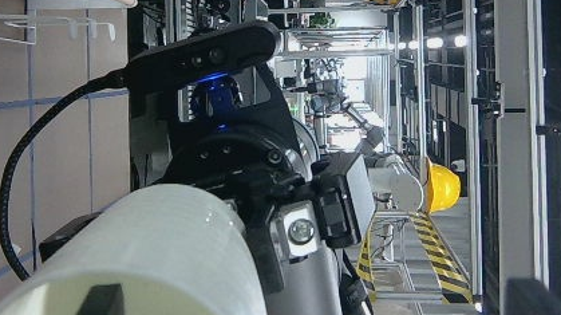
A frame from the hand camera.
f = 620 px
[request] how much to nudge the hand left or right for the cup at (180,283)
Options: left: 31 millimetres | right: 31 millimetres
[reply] left: 31 millimetres
